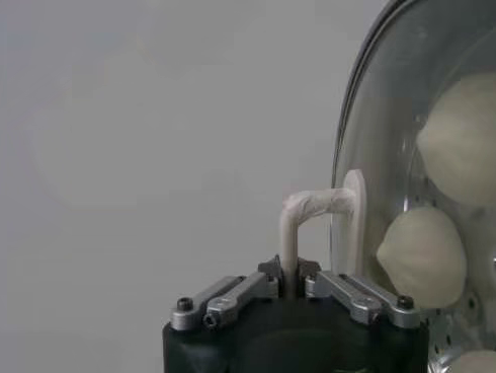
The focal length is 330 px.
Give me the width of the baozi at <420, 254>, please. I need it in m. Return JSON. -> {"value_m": 0.055}
